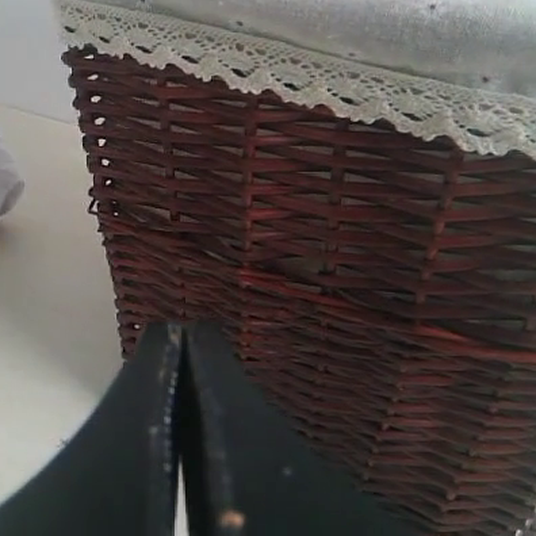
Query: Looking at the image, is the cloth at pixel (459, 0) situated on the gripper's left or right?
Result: right
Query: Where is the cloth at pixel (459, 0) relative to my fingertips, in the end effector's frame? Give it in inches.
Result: right by 3.7 inches, up by 2.1 inches and forward by 5.0 inches
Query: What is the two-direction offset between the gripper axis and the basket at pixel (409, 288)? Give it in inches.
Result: right by 4.0 inches and down by 2.8 inches
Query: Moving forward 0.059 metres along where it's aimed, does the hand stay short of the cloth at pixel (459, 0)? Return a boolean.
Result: true
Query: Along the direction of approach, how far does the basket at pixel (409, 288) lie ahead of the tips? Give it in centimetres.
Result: 15.6 centimetres
